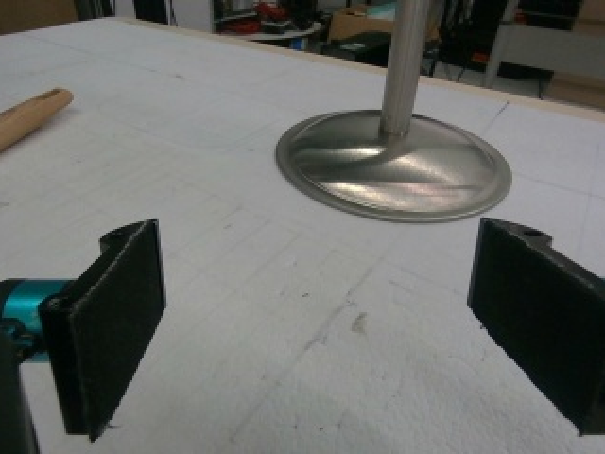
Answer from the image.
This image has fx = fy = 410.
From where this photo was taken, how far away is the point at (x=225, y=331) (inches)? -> 6.1
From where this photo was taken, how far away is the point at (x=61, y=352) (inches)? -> 2.3
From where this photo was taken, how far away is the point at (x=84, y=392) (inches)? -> 2.4
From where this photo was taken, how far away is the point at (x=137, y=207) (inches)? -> 8.6
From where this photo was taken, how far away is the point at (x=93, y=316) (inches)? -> 2.5
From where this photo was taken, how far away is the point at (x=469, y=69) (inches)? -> 106.2
